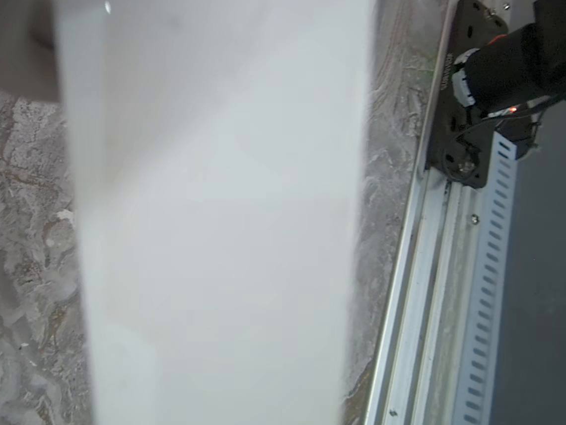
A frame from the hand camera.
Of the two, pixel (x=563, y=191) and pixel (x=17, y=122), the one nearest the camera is pixel (x=17, y=122).
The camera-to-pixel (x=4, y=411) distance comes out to 17.2 cm.
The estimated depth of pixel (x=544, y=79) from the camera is 32.8 cm.
